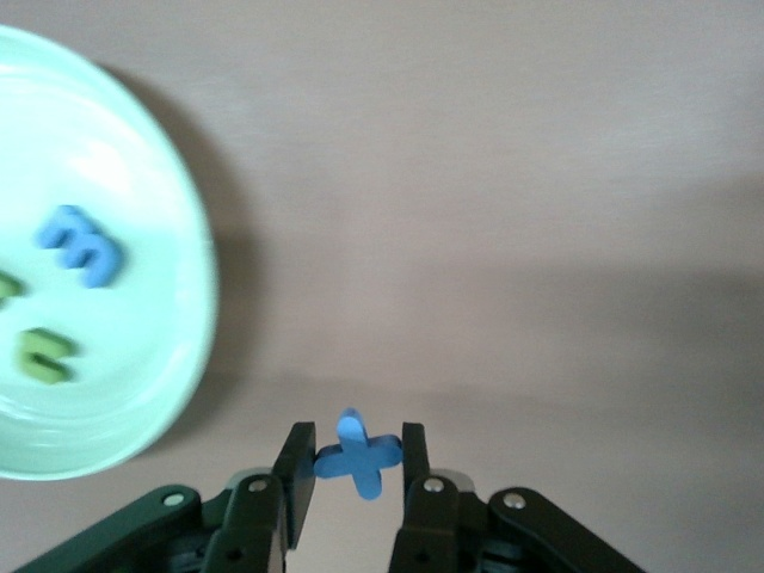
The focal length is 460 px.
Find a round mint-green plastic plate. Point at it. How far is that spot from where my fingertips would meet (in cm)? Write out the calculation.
Where the fingertips would meet: at (356, 466), depth ≈ 16.4 cm
Round mint-green plastic plate: at (80, 143), depth ≈ 20.9 cm
Forward = object depth − fingertip depth = 20.9 − 16.4 = 4.5 cm
Right of the fingertips ≈ -12.9 cm
Down from the fingertips ≈ -13.0 cm
Total distance = √(forward² + right² + down²) = √(4.5² + (-12.9)² + (-13.0)²) = 18.9 cm
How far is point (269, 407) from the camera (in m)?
0.23
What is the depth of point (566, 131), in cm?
19.4
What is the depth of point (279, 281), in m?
0.22
